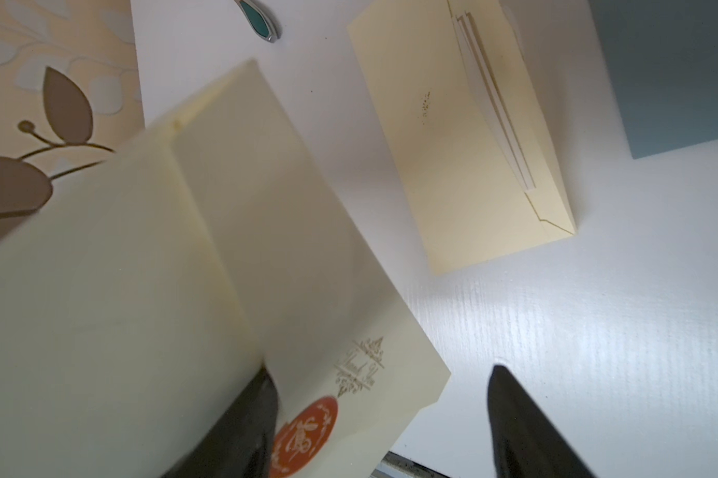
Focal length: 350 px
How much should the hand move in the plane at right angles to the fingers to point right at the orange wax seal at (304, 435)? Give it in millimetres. 22 left, then 17 down
